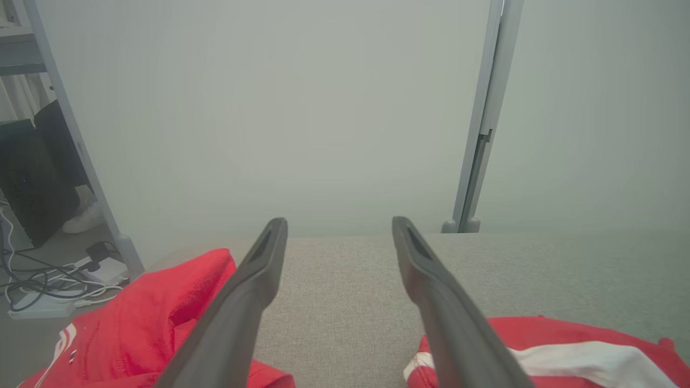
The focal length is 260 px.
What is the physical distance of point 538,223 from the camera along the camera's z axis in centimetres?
81.0

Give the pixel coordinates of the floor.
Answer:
(21, 348)

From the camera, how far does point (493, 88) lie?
64.2 cm

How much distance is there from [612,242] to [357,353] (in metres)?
0.513

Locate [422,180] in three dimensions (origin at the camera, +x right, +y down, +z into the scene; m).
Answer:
(0.216, -0.072, 0.728)

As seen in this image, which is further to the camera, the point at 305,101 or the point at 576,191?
the point at 576,191

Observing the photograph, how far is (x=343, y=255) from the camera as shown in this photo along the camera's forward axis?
0.424m

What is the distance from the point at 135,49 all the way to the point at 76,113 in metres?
0.214

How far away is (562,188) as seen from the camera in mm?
760

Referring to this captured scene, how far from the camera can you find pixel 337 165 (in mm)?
693

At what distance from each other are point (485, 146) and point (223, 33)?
2.245 ft

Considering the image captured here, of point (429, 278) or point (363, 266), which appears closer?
point (429, 278)

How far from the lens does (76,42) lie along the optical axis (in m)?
0.522

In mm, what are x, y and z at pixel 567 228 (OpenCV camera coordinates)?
(704, 66, 813)

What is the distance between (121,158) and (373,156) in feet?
2.074

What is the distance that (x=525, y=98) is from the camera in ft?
2.133

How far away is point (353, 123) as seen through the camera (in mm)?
650

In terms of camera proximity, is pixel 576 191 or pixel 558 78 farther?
pixel 576 191
